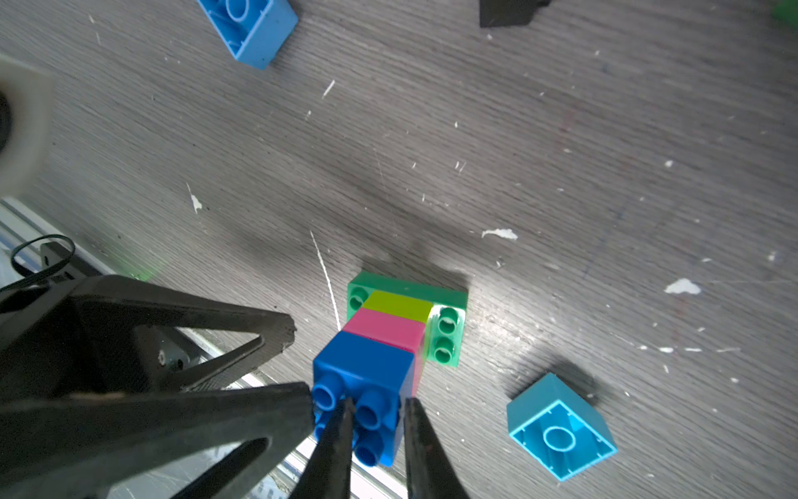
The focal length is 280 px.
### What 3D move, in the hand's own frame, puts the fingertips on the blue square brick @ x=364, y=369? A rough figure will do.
Left by 8 millimetres, up by 11 millimetres, forward by 6 millimetres.

